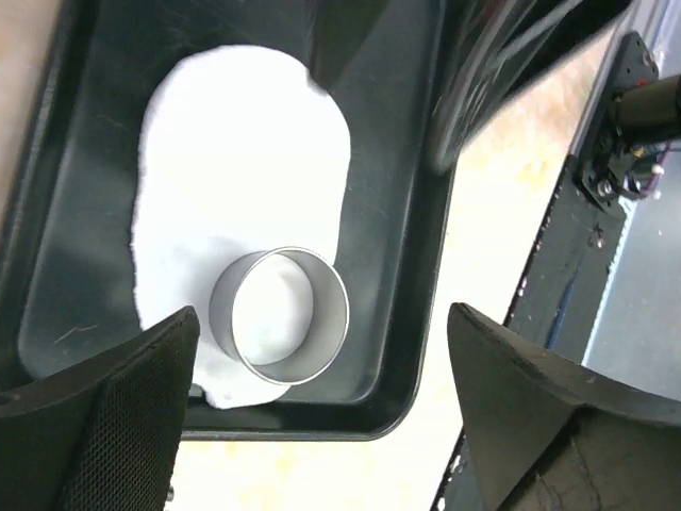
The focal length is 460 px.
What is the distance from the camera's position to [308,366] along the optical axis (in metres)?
0.254

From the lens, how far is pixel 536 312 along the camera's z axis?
1.364ft

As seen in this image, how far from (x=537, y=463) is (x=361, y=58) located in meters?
0.272

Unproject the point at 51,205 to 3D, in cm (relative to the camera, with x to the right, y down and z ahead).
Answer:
(-13.2, -2.3, 20.4)

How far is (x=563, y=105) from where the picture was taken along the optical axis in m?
0.438

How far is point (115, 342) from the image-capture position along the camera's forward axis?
0.220m

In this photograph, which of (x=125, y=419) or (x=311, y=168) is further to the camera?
(x=311, y=168)

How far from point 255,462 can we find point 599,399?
0.224 m

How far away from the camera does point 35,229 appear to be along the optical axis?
0.201 meters

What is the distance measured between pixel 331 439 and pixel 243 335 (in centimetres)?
7.9

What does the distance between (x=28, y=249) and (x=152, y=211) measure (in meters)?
0.057

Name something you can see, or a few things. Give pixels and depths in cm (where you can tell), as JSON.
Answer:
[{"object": "flattened white dough", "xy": [241, 181], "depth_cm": 25.0}, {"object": "metal ring cutter", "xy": [278, 313]}]

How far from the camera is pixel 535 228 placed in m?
0.416

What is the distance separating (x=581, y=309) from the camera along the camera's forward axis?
44.9 cm

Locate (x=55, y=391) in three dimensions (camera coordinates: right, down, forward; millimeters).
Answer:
(-50, 24, 79)

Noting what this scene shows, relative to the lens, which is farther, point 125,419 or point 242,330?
point 242,330

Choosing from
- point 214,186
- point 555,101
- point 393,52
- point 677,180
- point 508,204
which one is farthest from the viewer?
point 677,180

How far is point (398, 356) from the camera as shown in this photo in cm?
31.0
